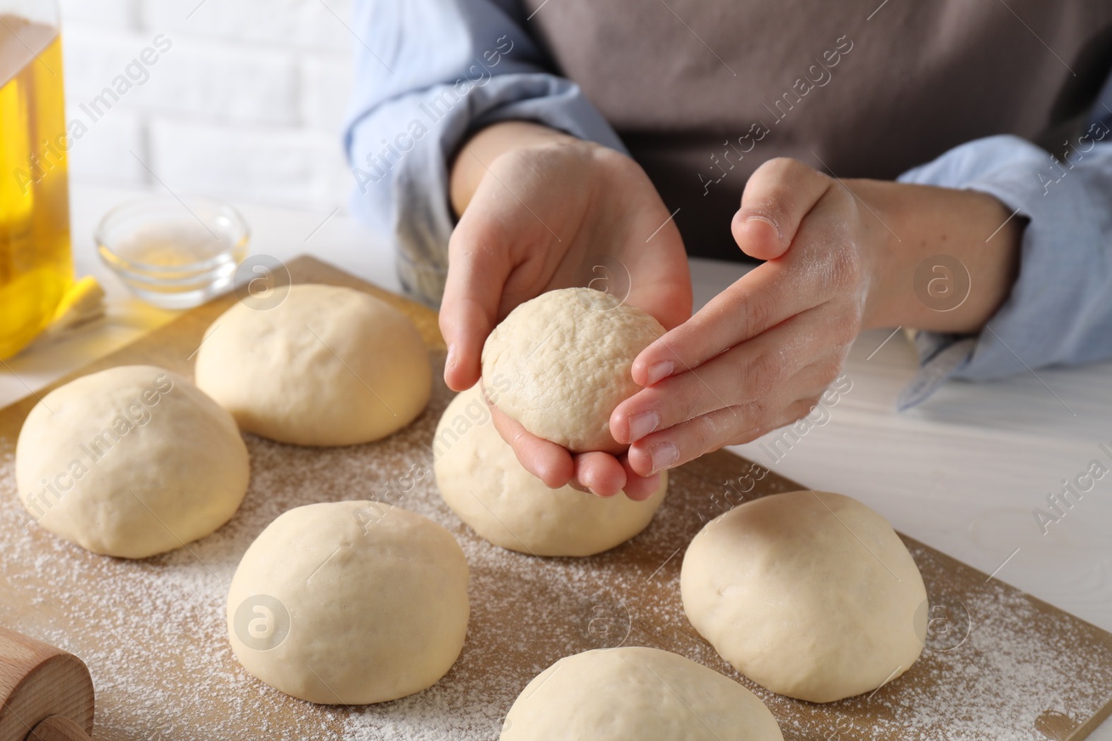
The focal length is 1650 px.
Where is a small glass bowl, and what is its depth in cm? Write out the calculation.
Pixel: (173, 247)
Edges: (94, 240), (246, 251)
Apparent size = sqrt((246 - 94)^2 + (251 - 240)^2) = 152 px
Real size: about 6.8 cm
Distance = focal length * real size / apparent size = 1650 * 6.8 / 152 = 73.8 cm
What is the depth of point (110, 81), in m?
0.938
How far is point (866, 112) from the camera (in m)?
0.700
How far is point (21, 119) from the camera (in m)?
0.643
